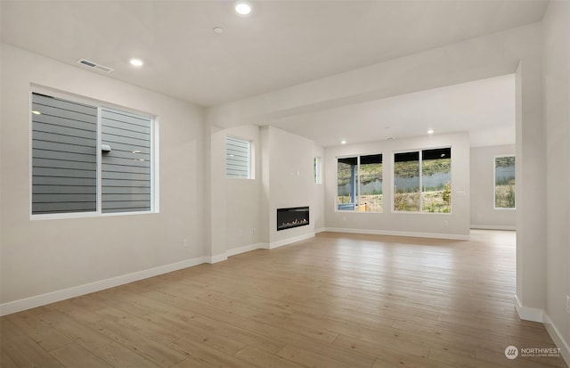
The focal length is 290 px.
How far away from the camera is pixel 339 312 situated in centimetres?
302

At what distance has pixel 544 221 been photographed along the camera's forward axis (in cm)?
269

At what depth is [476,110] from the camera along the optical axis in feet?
18.6

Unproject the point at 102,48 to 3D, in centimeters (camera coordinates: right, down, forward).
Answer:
(-205, -153, 322)

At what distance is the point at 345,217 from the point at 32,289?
806 centimetres

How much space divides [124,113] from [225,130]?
6.10 feet

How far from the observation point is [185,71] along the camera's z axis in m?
3.84

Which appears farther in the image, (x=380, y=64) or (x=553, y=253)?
(x=380, y=64)

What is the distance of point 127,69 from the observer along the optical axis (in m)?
3.78

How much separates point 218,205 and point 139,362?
11.3ft

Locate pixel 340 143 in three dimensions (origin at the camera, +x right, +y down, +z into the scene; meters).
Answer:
(1.80, -1.32, 9.23)

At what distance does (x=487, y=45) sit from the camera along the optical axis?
297 cm

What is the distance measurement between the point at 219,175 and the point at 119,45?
9.11 ft

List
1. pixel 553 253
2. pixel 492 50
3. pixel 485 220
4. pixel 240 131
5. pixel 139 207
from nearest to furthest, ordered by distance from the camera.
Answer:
pixel 553 253
pixel 492 50
pixel 139 207
pixel 240 131
pixel 485 220

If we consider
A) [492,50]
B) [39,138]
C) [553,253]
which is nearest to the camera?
[553,253]

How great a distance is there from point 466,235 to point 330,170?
4394mm

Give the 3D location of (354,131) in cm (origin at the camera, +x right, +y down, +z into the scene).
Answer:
(182, -138, 751)

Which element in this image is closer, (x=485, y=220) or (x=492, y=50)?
(x=492, y=50)

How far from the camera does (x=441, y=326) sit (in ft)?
8.79

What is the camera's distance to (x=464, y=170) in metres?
7.85

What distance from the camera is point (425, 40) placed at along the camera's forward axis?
3061 millimetres

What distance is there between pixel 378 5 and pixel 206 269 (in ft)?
14.4

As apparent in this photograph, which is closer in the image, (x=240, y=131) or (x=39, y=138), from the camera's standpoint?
(x=39, y=138)
